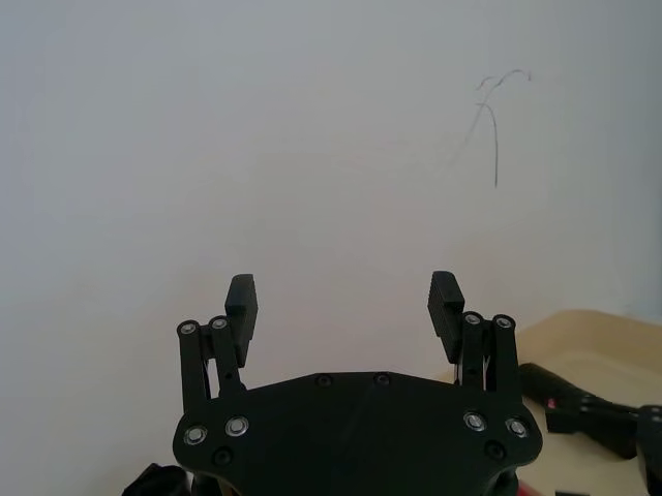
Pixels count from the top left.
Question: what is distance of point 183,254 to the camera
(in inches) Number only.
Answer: 14.7

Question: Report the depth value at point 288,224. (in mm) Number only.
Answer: 407

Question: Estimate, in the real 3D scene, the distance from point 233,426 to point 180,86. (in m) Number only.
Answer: 0.302

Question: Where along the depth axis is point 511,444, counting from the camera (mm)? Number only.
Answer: 102

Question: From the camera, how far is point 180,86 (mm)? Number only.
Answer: 332

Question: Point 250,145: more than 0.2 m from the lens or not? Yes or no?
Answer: yes

